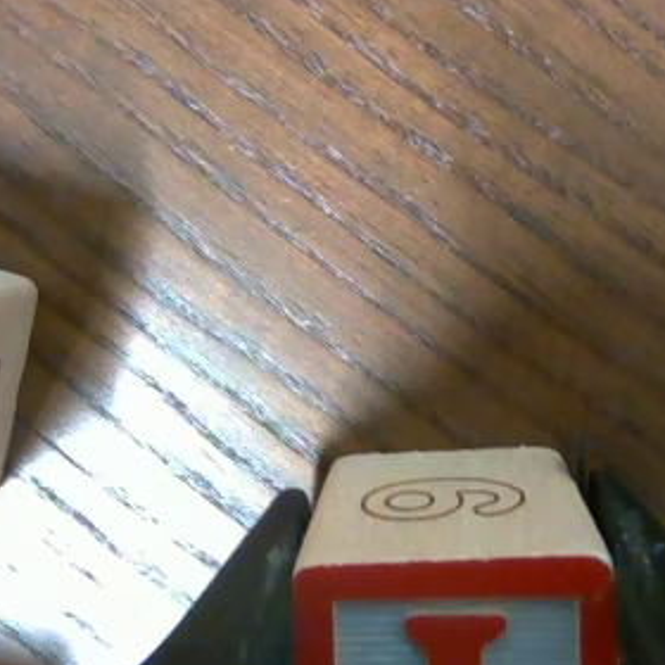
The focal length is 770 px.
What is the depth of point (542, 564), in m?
0.07
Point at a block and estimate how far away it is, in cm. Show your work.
Pixel: (454, 592)
Edge pixels: (295, 572), (611, 572)
Size in pixels = 611 - 295 = 316 px
Real size ≈ 2.9 cm
Distance from the camera = focal length · real size / size in pixels = 770 · 2.9 / 316 = 7.1 cm
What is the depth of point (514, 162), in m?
0.10
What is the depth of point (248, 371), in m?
0.10
